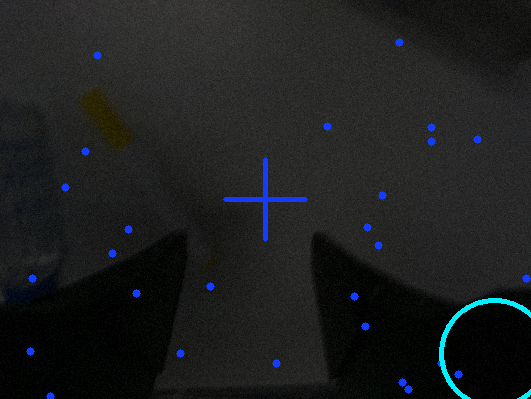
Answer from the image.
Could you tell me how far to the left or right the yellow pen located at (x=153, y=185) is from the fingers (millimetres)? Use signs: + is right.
-57
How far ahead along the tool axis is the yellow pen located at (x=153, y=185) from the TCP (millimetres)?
46
